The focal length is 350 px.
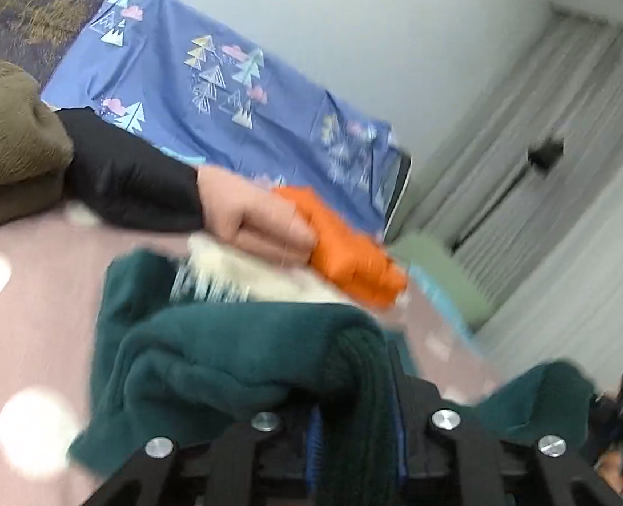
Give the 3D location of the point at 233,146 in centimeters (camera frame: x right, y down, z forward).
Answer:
(-27.5, -36.7, 115.3)

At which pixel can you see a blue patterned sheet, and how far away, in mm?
(237, 89), 1117 mm

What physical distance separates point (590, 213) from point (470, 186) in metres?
0.653

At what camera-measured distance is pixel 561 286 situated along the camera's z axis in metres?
1.133

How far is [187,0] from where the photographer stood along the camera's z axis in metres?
0.981

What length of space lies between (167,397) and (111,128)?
476 millimetres

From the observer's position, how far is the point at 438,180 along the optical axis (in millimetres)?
1806

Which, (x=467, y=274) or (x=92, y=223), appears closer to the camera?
(x=92, y=223)

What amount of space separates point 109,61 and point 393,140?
1.225 meters

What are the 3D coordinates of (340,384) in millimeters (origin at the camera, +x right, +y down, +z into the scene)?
(7, 35, 87)

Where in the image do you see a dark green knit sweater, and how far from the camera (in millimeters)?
[214, 357], 100 millimeters

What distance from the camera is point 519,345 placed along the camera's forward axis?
3.930 feet

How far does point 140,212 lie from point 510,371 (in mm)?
1379

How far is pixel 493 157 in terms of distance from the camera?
1.567 meters

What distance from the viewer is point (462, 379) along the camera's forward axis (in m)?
0.654

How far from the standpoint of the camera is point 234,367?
9.3 centimetres

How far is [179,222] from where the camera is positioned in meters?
0.498

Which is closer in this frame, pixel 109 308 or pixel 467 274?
pixel 109 308
